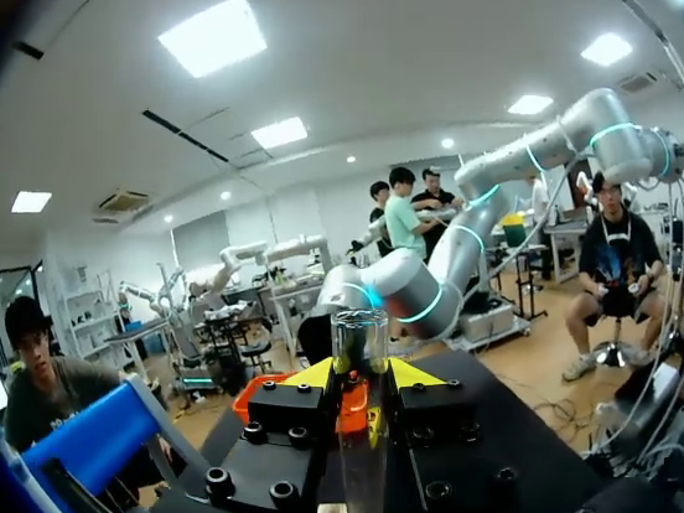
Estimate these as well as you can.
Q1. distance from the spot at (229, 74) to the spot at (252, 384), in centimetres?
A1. About 212.6 cm

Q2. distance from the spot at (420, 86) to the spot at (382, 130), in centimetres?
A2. About 122.2 cm

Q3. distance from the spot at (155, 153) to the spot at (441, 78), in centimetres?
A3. About 325.1 cm

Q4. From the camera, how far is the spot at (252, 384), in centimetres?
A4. About 55.9 cm

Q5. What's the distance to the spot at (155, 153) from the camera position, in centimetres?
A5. About 222.0 cm

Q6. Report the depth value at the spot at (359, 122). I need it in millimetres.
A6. About 3161 mm

